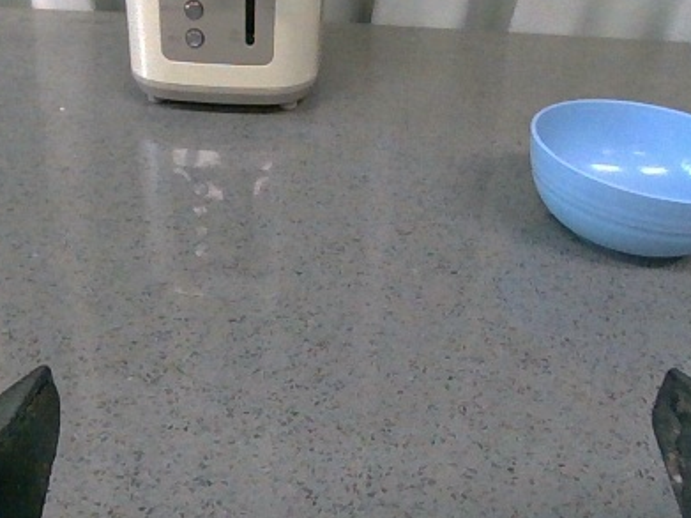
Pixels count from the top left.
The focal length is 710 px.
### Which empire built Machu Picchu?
The Inca Empire

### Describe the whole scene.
A glossy, speckled grey surface fills most of the view, with a cream toaster partly visible at the back left and a light blue bowl at the right edge. Pale, whitish material runs along the top behind the surface. The dark tips of a gripper show at the lower left and lower right.

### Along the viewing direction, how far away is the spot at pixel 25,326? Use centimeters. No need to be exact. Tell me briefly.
33 cm, roughly.

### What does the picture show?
A speckled grey countertop with a light blue bowl on the right and a cream toaster at the back, seen between two dark gripper fingers.

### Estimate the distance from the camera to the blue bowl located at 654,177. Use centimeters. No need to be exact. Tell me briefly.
47 cm, roughly.

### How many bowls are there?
There is one bowl.

